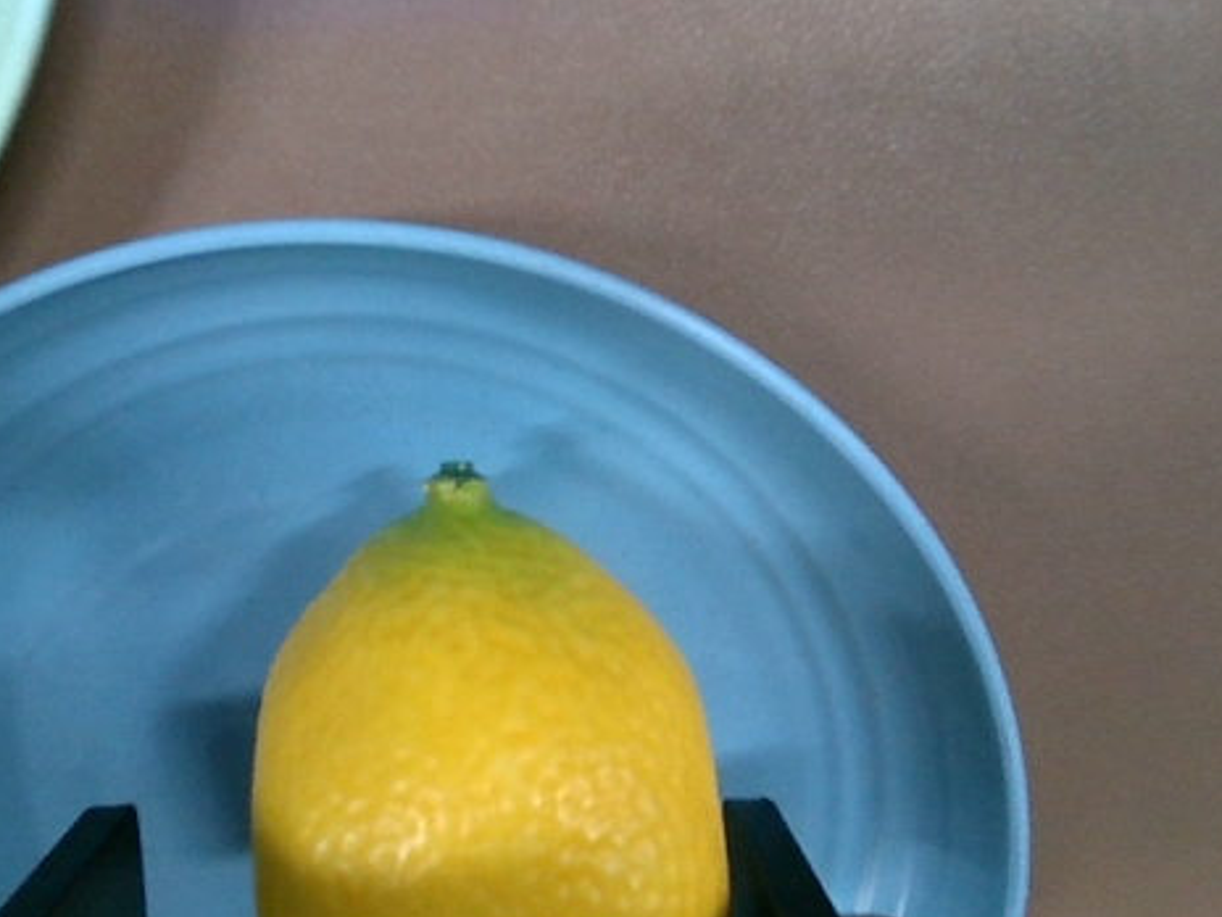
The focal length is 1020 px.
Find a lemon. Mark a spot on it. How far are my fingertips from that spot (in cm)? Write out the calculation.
Where the fingertips would meet: at (434, 818), depth ≈ 16.4 cm
Lemon: at (491, 870), depth ≈ 10.5 cm
Forward = object depth - fingertip depth = 10.5 - 16.4 = -5.9 cm
Right of the fingertips ≈ 1.0 cm
Down from the fingertips ≈ -1.6 cm
Distance = √(forward² + right² + down²) = √((-5.9)² + 1.0² + (-1.6)²) = 6.2 cm
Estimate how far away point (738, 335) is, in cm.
15.0
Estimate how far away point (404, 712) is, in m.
0.11
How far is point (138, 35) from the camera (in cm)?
14.0
